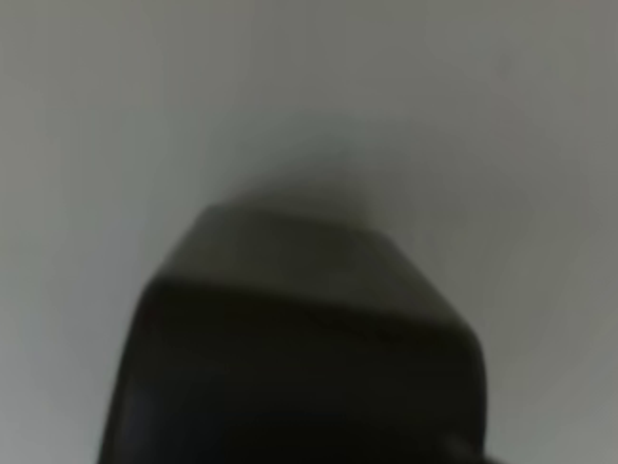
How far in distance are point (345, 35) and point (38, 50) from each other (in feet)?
0.188

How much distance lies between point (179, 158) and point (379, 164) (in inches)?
1.50

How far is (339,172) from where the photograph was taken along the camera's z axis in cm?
22.1

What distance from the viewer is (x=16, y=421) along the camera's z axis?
8.68 inches

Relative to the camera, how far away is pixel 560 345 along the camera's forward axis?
226mm

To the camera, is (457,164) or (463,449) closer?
(463,449)

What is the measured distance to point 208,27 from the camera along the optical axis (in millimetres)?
218

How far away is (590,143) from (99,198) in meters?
0.093

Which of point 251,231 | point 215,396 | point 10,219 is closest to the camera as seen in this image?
point 215,396

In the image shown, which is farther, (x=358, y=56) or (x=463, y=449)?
(x=358, y=56)

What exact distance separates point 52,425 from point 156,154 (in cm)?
5.7

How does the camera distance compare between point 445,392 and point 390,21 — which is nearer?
point 445,392

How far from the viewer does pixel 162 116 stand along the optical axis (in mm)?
218

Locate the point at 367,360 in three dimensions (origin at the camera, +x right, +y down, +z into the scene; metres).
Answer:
(0.006, 0.014, 0.125)

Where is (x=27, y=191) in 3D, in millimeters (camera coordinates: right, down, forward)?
(-54, -8, 217)

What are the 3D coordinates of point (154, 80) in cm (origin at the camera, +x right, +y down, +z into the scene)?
(-2.9, -2.8, 21.8)

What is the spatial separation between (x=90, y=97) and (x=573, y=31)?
0.091 m

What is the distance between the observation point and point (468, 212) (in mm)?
223

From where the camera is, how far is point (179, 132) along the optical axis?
0.219 metres

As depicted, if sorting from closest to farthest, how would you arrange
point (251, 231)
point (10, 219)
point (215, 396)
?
point (215, 396) < point (251, 231) < point (10, 219)

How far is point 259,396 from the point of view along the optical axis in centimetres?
12.4

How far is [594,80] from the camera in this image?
22.3 cm

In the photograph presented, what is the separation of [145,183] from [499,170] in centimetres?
6.7
